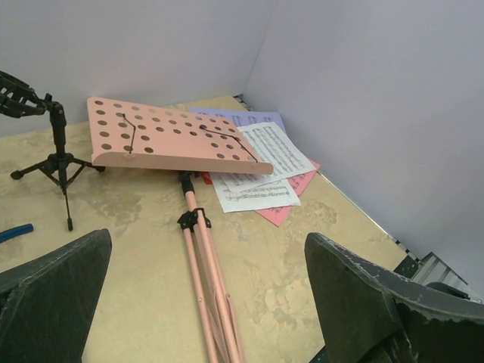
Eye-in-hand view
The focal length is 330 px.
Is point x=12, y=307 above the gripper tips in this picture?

No.

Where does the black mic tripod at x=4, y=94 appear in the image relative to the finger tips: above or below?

Above.

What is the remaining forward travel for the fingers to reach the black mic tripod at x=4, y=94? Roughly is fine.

About 0.26 m.

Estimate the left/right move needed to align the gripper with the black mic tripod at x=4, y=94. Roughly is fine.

0.26 m left.

